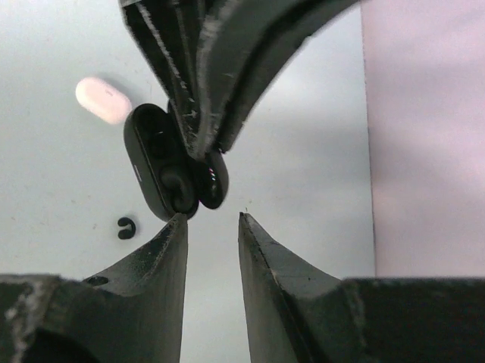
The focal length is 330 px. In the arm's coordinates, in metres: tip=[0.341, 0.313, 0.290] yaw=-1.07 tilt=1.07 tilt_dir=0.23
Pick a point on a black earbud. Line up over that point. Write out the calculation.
Black earbud: pixel (176, 190)
Where the gripper would land: (115, 222)
Error right in the picture: about -0.008 m (measured in the arm's xy plane; from this camera angle, the point appears right of the landing spot)
Error up in the picture: about 0.016 m
Picture right, in the arm's axes = (cos(yaw), sin(yaw)) = (cos(-1.07), sin(-1.07)) = (0.480, -0.877)
Picture up, in the arm's axes = (-sin(yaw), cos(yaw)) = (0.877, 0.480)
Move = error right * picture right + error up * picture up = -0.008 * (0.480, -0.877) + 0.016 * (0.877, 0.480) = (0.010, 0.015) m
Goal = tip + move = (0.341, 0.313) + (0.010, 0.015) = (0.351, 0.328) m
Length of the move = sqrt(0.010^2 + 0.015^2) = 0.018 m
Lined up to begin with (within 0.02 m)? 0.018 < 0.02, so yes
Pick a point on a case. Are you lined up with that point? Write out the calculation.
Case: pixel (151, 155)
Where the gripper would land: (115, 222)
Error right in the picture: about -0.022 m (measured in the arm's xy plane; from this camera angle, the point appears right of the landing spot)
Error up in the picture: about 0.033 m
Picture right, in the arm's axes = (cos(yaw), sin(yaw)) = (cos(-1.07), sin(-1.07)) = (0.480, -0.877)
Picture up, in the arm's axes = (-sin(yaw), cos(yaw)) = (0.877, 0.480)
Move = error right * picture right + error up * picture up = -0.022 * (0.480, -0.877) + 0.033 * (0.877, 0.480) = (0.018, 0.035) m
Goal = tip + move = (0.341, 0.313) + (0.018, 0.035) = (0.359, 0.348) m
Length of the move = sqrt(0.018^2 + 0.035^2) = 0.039 m
Lined up (within 0.02 m)? 0.039 >= 0.02, so no
